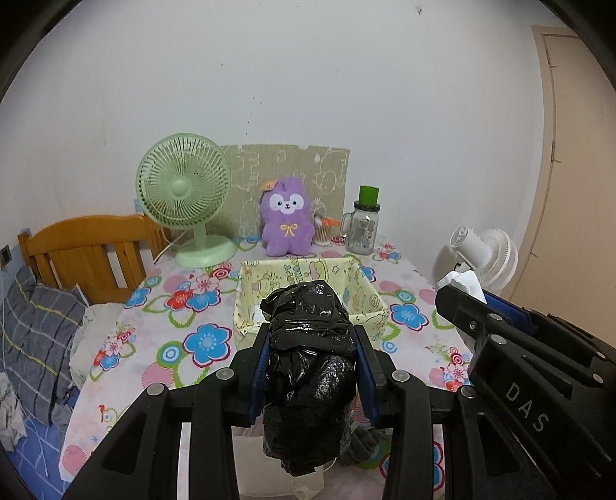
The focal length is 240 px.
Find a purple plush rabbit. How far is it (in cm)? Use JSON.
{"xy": [285, 205], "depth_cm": 60.0}
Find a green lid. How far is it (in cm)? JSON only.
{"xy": [369, 195], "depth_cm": 58.0}
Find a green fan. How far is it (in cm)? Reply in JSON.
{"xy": [184, 172], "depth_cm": 39.6}
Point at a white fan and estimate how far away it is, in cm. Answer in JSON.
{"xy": [488, 252], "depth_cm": 67.7}
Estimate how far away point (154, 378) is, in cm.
26.5
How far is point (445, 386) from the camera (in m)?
0.28
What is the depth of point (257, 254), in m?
0.62
